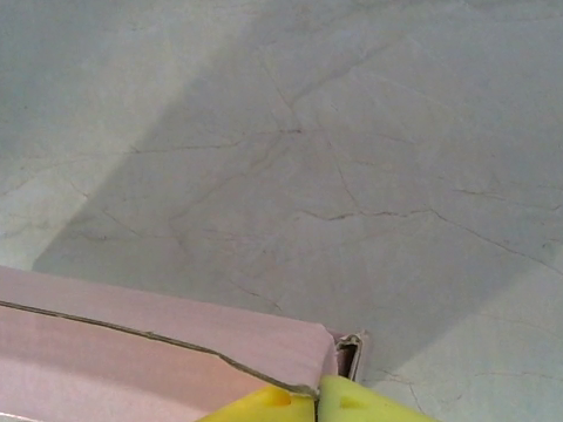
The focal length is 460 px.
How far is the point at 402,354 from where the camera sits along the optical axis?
220 mm

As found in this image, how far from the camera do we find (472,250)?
22.3cm

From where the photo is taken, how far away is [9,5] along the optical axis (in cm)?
32.1

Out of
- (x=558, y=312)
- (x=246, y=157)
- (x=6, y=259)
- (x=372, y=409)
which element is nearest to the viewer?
(x=372, y=409)

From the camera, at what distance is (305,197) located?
24.7cm

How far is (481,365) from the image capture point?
21.1 cm

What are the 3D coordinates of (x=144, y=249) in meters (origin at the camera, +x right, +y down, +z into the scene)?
(-0.076, 0.022, 0.262)

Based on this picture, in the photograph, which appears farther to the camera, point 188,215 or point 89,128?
point 89,128

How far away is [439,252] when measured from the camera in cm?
22.6

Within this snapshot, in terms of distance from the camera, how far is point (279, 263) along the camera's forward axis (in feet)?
0.798

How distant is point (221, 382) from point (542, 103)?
8.58 inches

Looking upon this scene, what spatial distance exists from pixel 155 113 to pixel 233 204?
0.076 metres

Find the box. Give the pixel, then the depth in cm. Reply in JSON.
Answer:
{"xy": [113, 358], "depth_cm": 10.7}

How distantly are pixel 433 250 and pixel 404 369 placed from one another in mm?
61

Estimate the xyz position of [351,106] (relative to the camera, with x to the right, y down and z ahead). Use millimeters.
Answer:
(38, -57, 253)

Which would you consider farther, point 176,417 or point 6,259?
point 6,259

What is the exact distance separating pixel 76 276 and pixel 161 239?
2.15 inches

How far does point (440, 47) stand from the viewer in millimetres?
248
